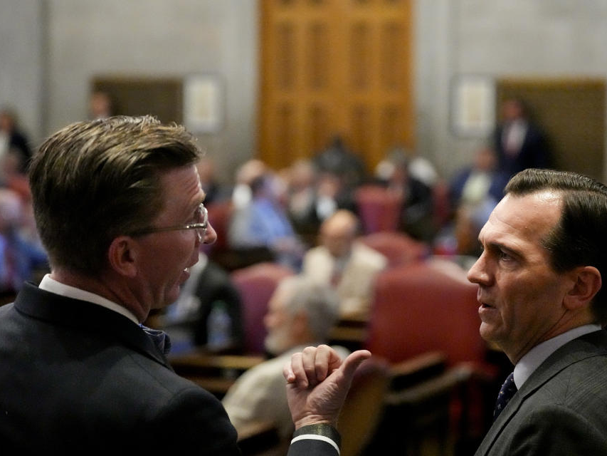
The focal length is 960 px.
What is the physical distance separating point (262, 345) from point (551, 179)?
13.3ft

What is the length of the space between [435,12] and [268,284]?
8.17 meters

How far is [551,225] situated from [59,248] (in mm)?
841

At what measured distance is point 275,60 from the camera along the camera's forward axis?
538 inches

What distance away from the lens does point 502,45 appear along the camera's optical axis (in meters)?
12.9

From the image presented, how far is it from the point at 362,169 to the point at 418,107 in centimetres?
126

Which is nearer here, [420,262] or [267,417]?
[267,417]

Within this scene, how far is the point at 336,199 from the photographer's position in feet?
35.6

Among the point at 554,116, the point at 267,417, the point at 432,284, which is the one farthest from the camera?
the point at 554,116

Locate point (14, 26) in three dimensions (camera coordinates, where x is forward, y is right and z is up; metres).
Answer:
(13.70, -4.10, 2.85)

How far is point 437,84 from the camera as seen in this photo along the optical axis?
43.1 feet

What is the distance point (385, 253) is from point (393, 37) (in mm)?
5970

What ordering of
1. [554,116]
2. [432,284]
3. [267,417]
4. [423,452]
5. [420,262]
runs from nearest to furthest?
[267,417] < [423,452] < [432,284] < [420,262] < [554,116]

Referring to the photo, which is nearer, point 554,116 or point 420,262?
point 420,262

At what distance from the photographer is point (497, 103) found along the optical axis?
12944 millimetres

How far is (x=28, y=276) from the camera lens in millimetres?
6929

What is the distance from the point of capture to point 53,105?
548 inches

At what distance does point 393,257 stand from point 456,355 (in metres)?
3.12

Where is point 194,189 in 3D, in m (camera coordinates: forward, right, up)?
(1.63, -0.18, 0.06)

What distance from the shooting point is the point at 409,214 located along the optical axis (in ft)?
36.5

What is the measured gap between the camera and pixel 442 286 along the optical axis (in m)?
5.25

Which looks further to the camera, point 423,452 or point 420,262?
point 420,262

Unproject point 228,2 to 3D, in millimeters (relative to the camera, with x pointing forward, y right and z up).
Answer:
(13484, -1056, 3154)
